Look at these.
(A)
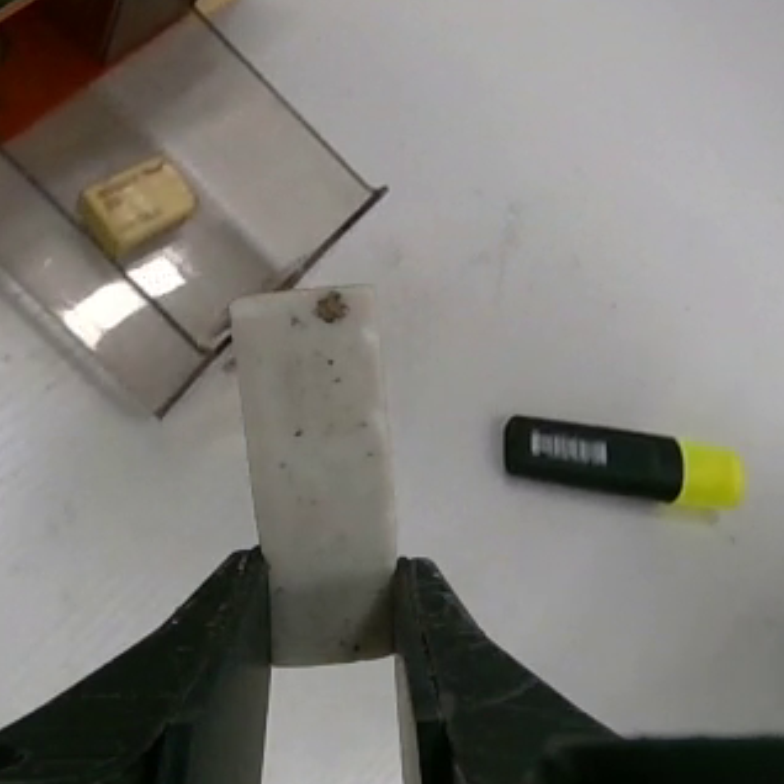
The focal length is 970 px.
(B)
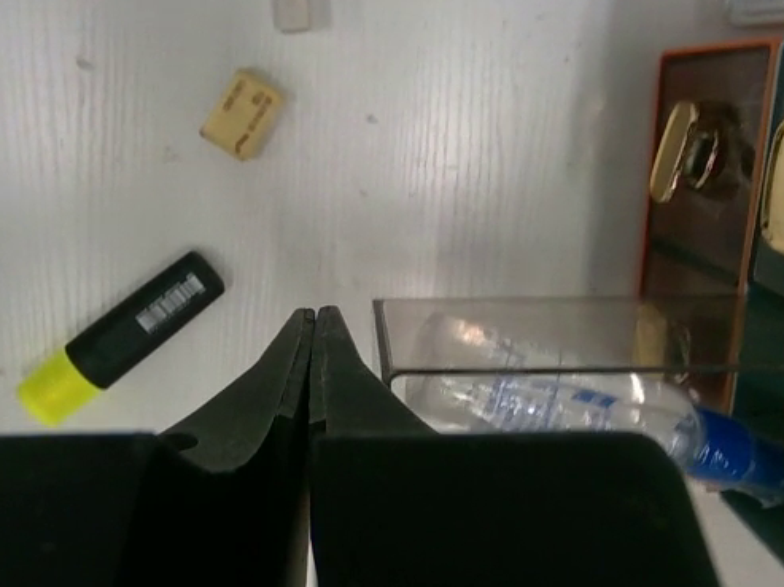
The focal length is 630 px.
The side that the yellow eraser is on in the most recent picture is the left.
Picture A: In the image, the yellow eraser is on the left.
